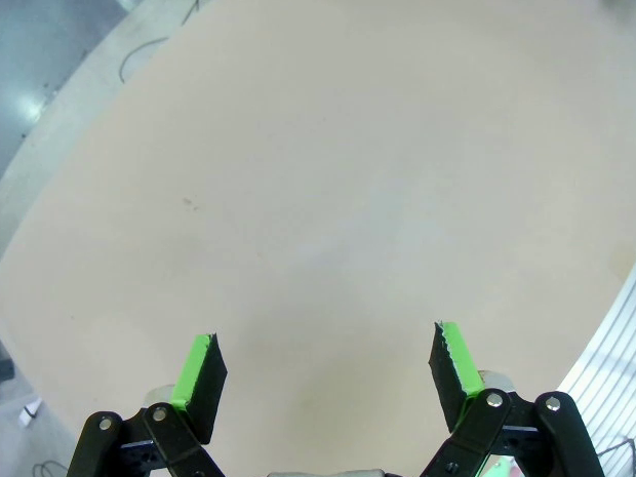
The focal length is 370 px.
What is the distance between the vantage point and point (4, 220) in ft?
4.285

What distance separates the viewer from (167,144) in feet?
1.210

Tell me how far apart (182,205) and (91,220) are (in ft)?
0.381

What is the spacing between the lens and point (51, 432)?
48.24 inches

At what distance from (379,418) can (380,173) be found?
0.793 feet

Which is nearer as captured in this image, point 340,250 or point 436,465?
point 436,465

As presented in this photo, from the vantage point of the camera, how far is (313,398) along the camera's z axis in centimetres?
33.9

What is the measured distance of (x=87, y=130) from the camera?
14.82 inches

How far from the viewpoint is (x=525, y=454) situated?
83 millimetres

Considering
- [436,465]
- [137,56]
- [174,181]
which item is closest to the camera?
[436,465]

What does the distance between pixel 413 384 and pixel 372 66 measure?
33.2 centimetres

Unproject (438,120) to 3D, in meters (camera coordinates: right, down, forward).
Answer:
(0.125, -0.123, 0.361)

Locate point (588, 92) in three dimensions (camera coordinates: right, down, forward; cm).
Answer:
(34.4, -18.7, 35.9)

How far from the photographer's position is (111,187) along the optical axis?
36.7 centimetres

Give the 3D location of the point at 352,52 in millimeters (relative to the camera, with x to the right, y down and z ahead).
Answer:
(37, -203, 371)

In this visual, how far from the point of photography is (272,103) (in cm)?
36.9

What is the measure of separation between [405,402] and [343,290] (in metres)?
0.129

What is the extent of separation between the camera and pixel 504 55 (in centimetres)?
36.6

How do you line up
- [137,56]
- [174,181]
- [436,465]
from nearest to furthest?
1. [436,465]
2. [174,181]
3. [137,56]

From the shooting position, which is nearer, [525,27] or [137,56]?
[525,27]

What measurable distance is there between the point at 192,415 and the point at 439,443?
326mm

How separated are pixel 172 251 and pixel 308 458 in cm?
25.2

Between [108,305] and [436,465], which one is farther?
[108,305]
